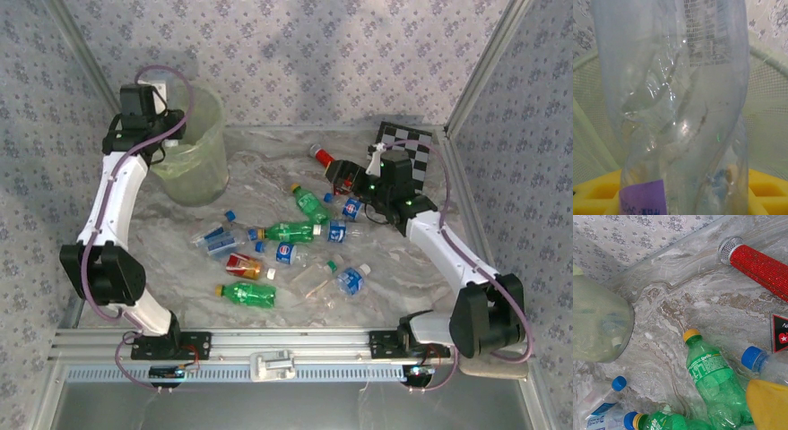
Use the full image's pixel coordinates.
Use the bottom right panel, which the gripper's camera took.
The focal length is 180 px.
You're trying to reach the green Sprite bottle at x=711, y=377. Move left or right?
right

How much space is there between your fingertips and the red glittery cylinder at x=770, y=270?
about 25.2 centimetres

How far should I advance the hand so its fingertips are level with the green Sprite bottle at x=711, y=377?
about 11.6 centimetres

